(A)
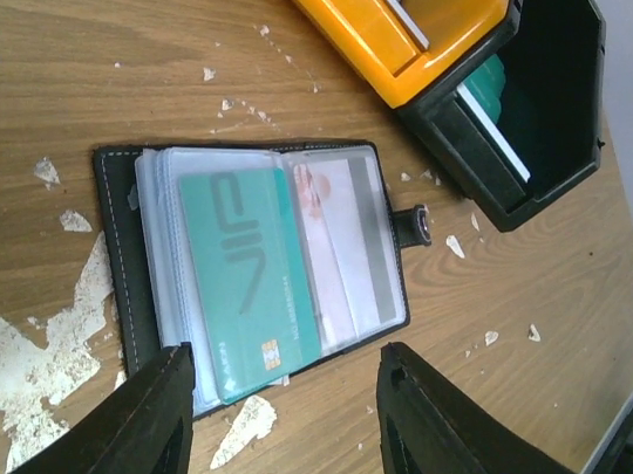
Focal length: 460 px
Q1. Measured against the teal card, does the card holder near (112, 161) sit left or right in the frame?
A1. left

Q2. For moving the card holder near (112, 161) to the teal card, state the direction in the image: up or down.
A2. down

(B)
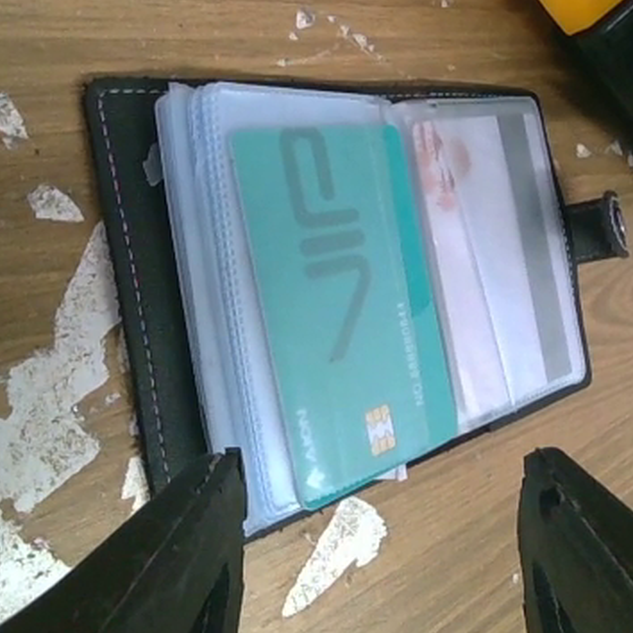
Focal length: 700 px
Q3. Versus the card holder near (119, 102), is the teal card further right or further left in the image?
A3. right

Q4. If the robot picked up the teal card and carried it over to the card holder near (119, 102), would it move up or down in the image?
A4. up

